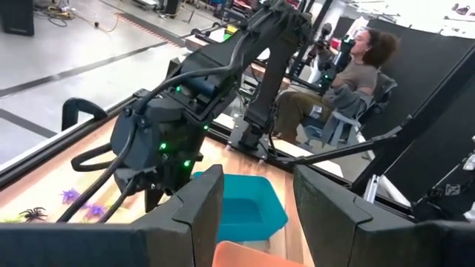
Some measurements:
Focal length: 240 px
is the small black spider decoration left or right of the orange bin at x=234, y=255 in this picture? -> left
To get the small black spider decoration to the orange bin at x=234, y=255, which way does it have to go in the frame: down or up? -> down
